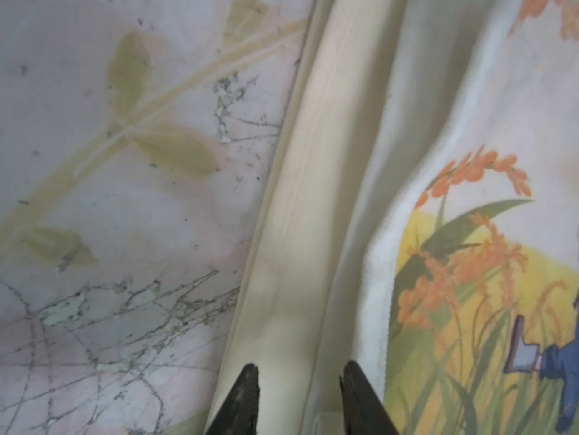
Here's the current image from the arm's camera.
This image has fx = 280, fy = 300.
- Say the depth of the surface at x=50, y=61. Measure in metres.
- 0.091 m.
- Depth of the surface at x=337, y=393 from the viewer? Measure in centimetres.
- 11.3 cm.
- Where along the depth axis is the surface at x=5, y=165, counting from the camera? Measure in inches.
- 3.6 in.
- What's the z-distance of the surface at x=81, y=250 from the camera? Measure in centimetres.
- 10.1 cm.
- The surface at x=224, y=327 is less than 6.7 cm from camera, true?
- No.
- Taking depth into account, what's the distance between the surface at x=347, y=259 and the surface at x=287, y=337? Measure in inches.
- 1.7 in.
